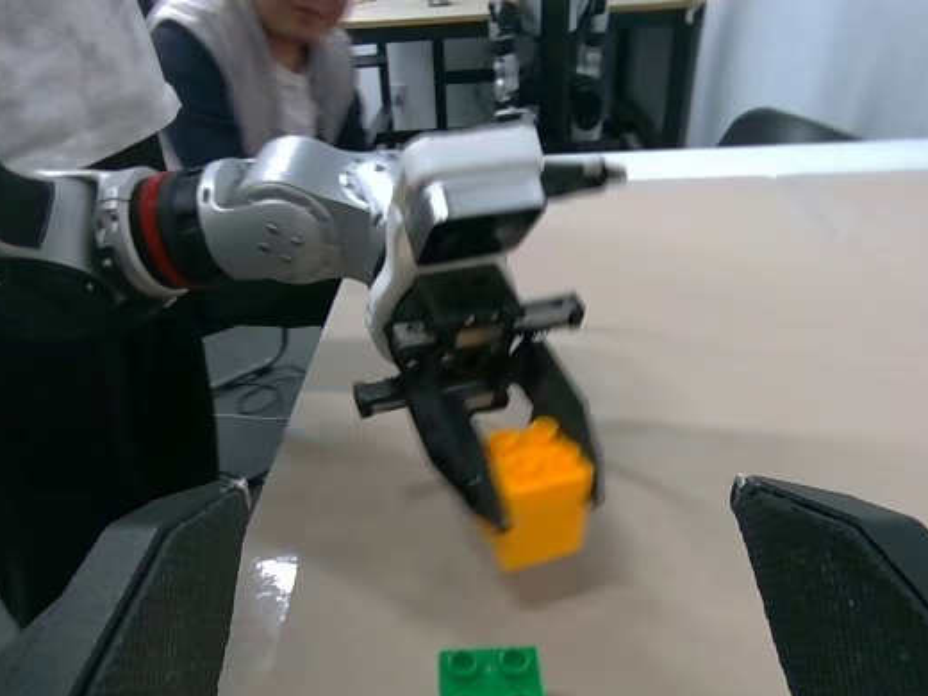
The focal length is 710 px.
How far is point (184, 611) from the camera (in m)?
0.07
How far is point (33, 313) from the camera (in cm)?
34.8
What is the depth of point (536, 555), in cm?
26.4
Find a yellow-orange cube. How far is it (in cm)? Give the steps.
Pixel: (543, 473)
Endpoints: (536, 562), (542, 417)
Size in the image = sqrt((542 - 536)^2 + (562 - 417)^2) = 145 px
Physical size ≈ 5.6 cm
Distance from the camera = focal length * physical size / size in the image = 710 * 5.6 / 145 = 27.4 cm
